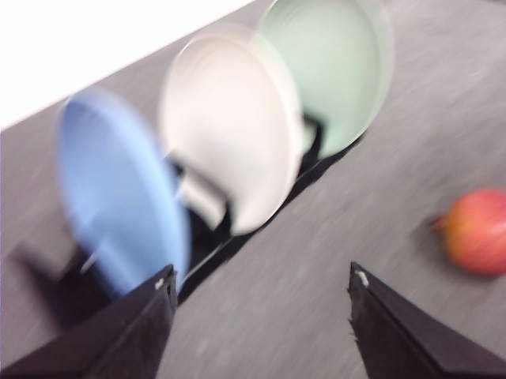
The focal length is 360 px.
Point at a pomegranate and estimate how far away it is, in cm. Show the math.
Pixel: (477, 230)
Edge pixels: (468, 192), (468, 271)
Size in pixels = 271 - 192 = 79 px
Real size ≈ 7.6 cm
Distance from the camera = focal length * real size / size in pixels = 360 * 7.6 / 79 = 34.6 cm
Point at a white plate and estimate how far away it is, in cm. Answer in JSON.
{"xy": [229, 134], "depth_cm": 40.0}
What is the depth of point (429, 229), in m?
0.403
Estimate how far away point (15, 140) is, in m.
0.585
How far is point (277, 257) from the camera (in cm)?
39.8
